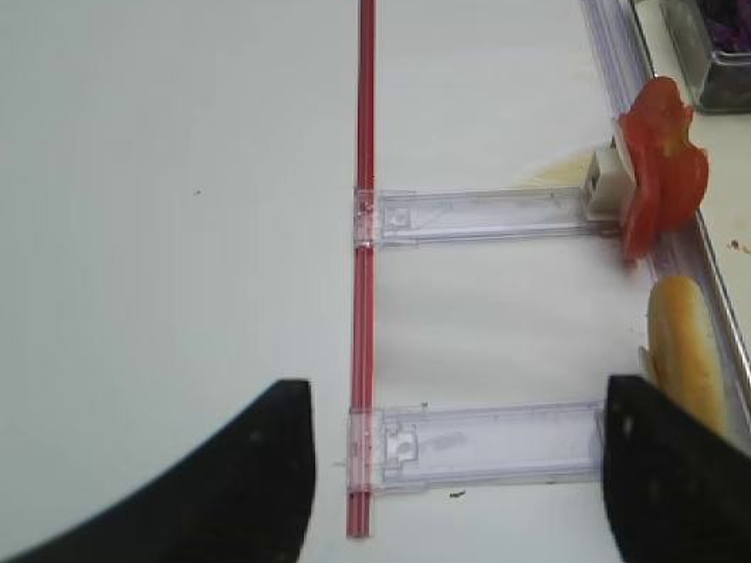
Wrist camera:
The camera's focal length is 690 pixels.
Input: How long is a straight line from the fingertips to the upright red tomato slices? (in cm) Answer in a sentence.
Output: The gap is 28.1 centimeters.
